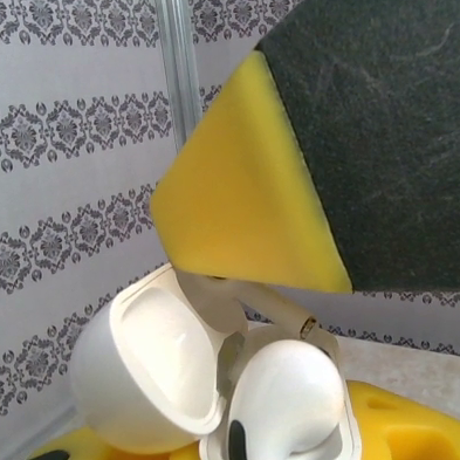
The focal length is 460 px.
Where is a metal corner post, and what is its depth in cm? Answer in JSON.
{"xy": [173, 15], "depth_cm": 69.8}
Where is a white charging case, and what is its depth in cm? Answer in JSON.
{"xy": [142, 368], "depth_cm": 5.4}
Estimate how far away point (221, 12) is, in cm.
68.2
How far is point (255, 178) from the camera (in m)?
0.066
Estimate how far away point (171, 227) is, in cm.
8.4
